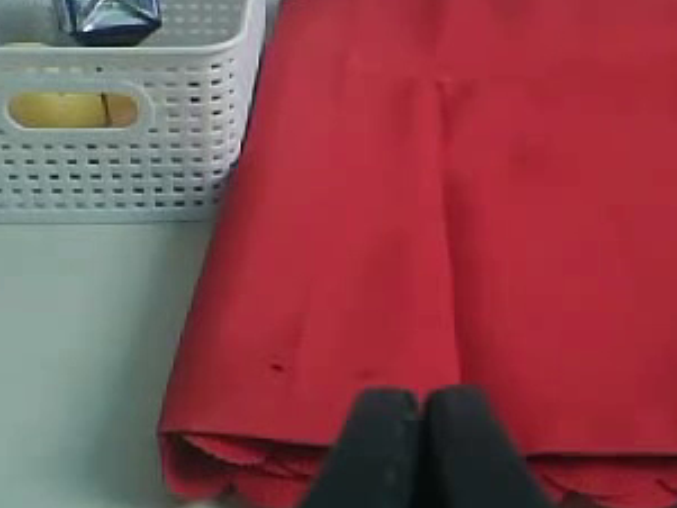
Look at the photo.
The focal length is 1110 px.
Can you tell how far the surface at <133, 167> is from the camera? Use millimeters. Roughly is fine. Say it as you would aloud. Four hundred ninety millimetres.
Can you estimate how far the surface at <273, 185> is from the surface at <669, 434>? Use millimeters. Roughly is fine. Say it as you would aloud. One hundred ninety-eight millimetres.
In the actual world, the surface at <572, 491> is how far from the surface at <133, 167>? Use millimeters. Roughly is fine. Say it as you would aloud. Two hundred thirty-nine millimetres.
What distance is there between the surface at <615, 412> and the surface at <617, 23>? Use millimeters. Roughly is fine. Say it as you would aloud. Three hundred five millimetres.
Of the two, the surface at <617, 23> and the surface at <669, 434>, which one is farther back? The surface at <617, 23>.
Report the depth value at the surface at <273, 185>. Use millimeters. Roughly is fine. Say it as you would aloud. Four hundred seventy-seven millimetres.
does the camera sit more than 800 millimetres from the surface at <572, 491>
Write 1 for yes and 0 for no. 0
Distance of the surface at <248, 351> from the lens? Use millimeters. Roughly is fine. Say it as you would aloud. Four hundred two millimetres.
